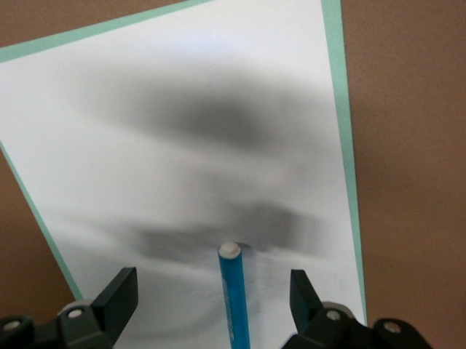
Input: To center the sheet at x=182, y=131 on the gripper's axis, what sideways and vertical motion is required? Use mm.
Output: 22 mm left / 86 mm up
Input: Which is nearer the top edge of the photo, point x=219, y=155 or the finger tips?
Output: point x=219, y=155
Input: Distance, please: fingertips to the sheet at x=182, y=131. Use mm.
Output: 92 mm
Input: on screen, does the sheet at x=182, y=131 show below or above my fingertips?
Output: above
